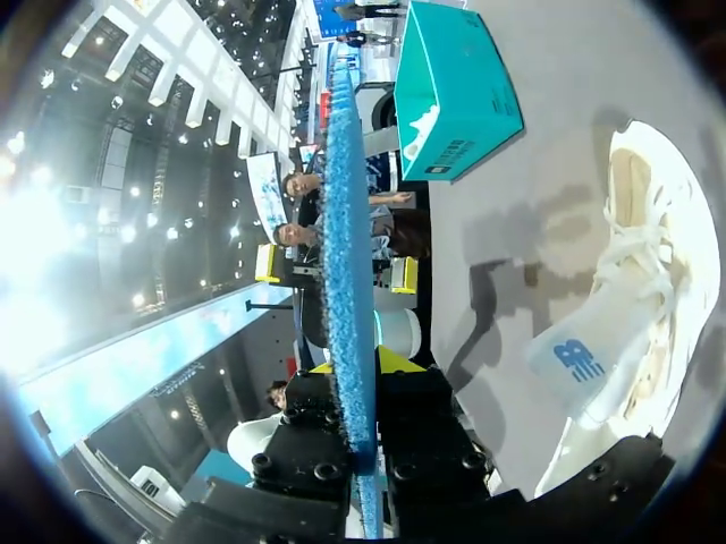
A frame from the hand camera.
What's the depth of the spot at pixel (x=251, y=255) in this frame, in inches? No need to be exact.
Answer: 252 inches
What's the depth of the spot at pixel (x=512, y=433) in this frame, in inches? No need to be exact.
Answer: 11 inches
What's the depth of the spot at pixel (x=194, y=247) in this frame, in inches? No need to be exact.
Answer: 178 inches
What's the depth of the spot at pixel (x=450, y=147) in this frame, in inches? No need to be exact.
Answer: 15 inches
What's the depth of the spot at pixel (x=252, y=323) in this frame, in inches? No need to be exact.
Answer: 242 inches
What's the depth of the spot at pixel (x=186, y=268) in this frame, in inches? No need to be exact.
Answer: 168 inches
